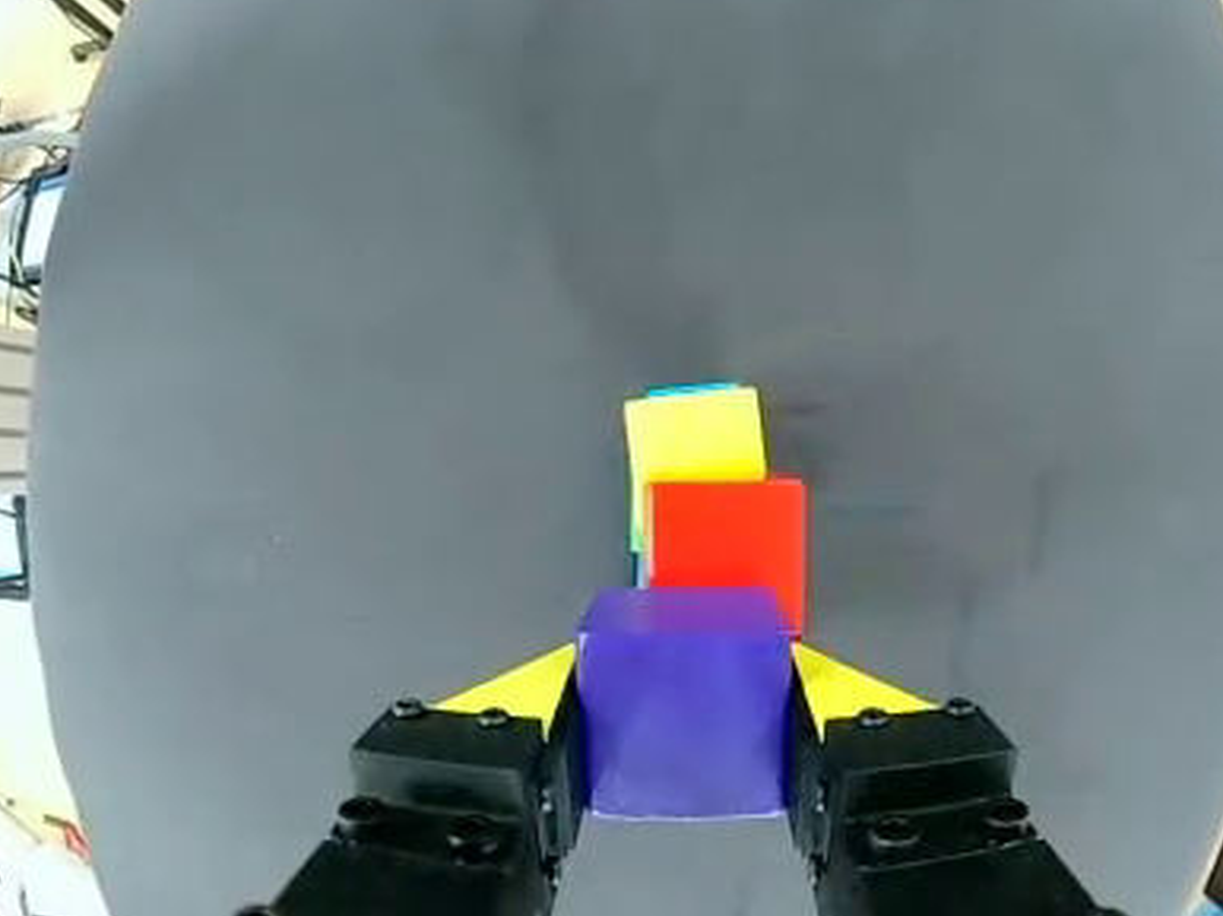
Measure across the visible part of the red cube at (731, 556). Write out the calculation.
Real size: about 2.9 cm
Edge pixels: (647, 556), (806, 556)
Size in the image = 806 - 647 = 159 px
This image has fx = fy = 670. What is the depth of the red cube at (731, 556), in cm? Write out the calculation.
Distance = focal length * real size / size in the image = 670 * 2.9 / 159 = 12.2 cm
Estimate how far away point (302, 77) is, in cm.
23.4
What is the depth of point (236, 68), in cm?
23.2
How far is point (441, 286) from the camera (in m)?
0.23
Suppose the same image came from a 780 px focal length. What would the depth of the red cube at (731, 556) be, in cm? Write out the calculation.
Distance = focal length * real size / size in the image = 780 * 2.9 / 159 = 14.2 cm
